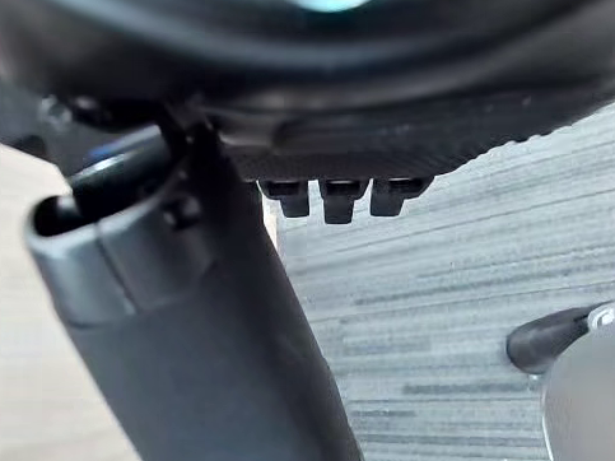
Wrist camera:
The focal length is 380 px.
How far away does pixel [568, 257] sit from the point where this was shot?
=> Its depth is about 21.0 inches.
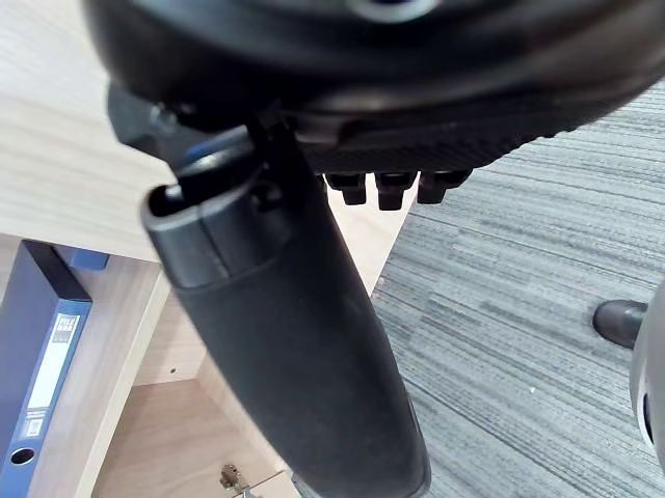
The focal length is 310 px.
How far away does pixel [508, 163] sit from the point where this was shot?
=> Its depth is about 24.1 inches.
